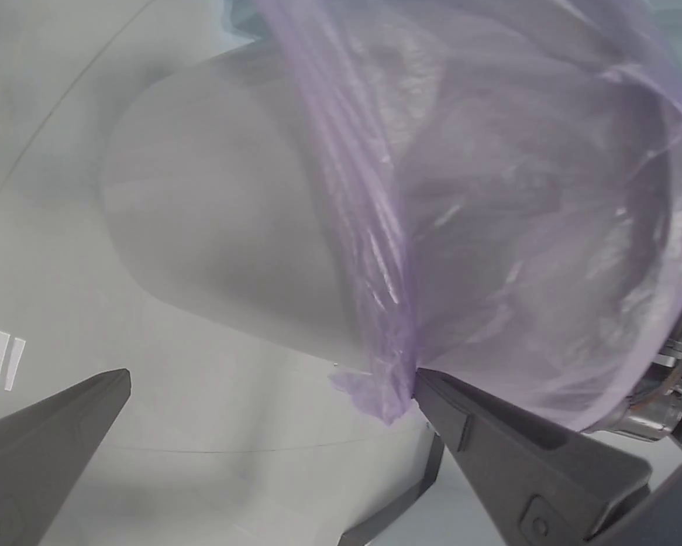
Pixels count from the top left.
From where this photo was taken, how far away is the spot at pixel (195, 436)?
About 44.0 centimetres
Where along the depth axis is the spot at pixel (230, 38), counting from the camera?
About 46.1 centimetres
Measure the spot at pixel (290, 357) to the spot at pixel (66, 302), straight line.
About 46.5 centimetres
Work out how far the spot at pixel (236, 437) is from the spot at pixel (393, 470).
About 112.9 centimetres
